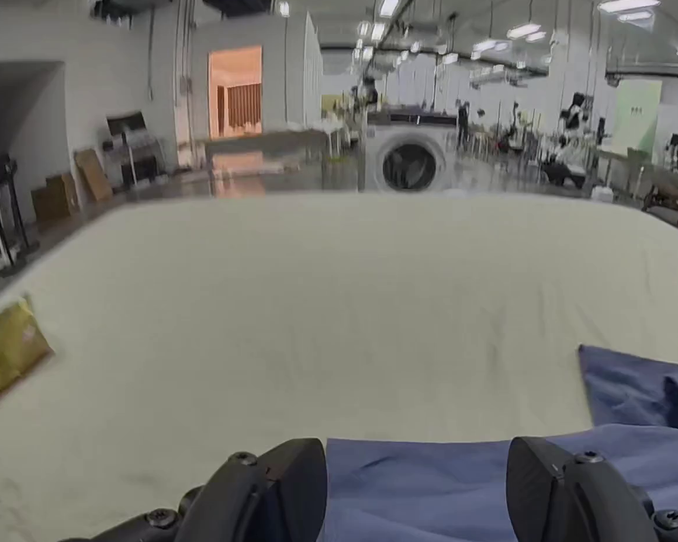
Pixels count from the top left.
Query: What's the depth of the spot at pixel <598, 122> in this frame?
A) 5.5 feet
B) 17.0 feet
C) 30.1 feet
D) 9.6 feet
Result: B) 17.0 feet
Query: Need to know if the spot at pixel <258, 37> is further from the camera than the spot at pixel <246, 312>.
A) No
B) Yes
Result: B) Yes
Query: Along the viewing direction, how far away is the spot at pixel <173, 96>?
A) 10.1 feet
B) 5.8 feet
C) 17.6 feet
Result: C) 17.6 feet
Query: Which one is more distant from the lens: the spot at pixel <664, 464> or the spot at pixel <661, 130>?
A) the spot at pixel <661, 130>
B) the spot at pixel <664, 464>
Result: A) the spot at pixel <661, 130>
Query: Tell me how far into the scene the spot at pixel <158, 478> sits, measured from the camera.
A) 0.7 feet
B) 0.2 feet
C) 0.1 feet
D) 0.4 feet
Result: A) 0.7 feet
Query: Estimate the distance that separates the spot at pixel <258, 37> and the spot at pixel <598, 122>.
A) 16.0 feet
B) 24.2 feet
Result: B) 24.2 feet
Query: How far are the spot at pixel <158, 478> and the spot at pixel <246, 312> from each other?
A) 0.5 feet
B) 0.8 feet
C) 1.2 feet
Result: B) 0.8 feet
